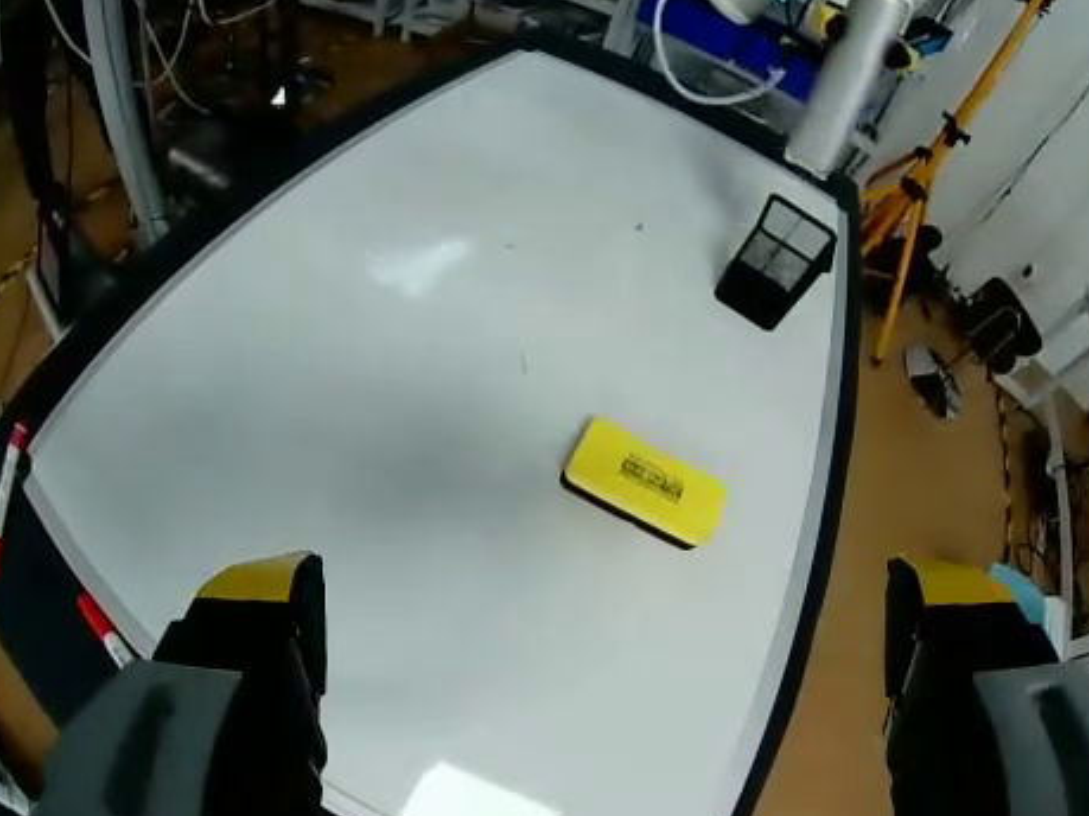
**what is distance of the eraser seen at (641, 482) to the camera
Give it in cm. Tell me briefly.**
From the viewpoint of this photo, the eraser seen at (641, 482) is 32.2 centimeters away.

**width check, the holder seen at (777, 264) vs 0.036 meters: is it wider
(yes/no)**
yes

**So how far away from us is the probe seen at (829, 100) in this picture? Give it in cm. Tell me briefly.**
The probe seen at (829, 100) sits 34.7 centimeters from the camera.

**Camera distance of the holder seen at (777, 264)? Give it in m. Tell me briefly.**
In this image, the depth of the holder seen at (777, 264) is roughly 0.433 meters.

